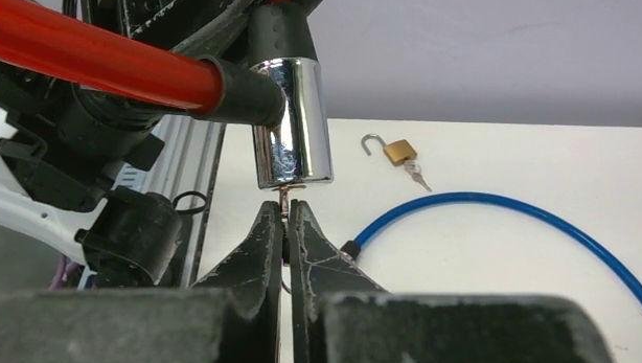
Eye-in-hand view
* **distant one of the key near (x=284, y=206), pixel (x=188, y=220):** Pixel (x=188, y=220)
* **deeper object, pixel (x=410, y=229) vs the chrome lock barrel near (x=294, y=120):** Pixel (x=410, y=229)
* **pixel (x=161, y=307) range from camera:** 3.4 centimetres
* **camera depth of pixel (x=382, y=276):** 53.4 centimetres
